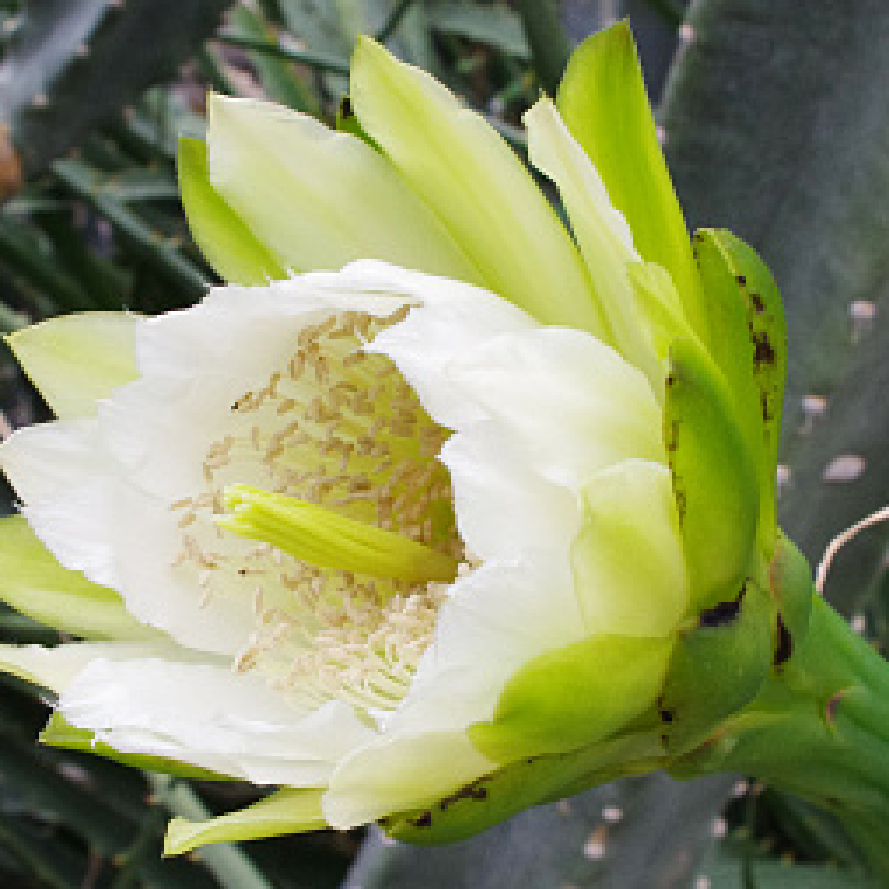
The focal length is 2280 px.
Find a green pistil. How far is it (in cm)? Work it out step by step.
Location: (330, 537)
Opposite edges: (222, 502), (453, 575)
Span in the image = sqrt((453 - 222)^2 + (575 - 502)^2) = 242 px
True span: about 2.9 cm
Depth = focal length * true span / span in the image = 2280 * 2.9 / 242 = 27.3 cm
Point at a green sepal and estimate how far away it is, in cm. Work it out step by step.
Location: (628, 155)
Opposite edges: (586, 43), (698, 330)
Span in the image = sqrt((698 - 586)^2 + (330 - 43)^2) = 308 px
True span: about 3.8 cm
Depth = focal length * true span / span in the image = 2280 * 3.8 / 308 = 28.1 cm
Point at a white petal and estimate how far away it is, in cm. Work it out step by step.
Location: (211, 719)
Opposite edges: (64, 691), (362, 743)
Span in the image = sqrt((362 - 64)^2 + (743 - 691)^2) = 303 px
True span: about 3.6 cm
Depth = focal length * true span / span in the image = 2280 * 3.6 / 303 = 27.1 cm
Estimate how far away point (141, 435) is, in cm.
28.9
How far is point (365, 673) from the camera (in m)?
0.274
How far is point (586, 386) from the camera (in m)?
0.263
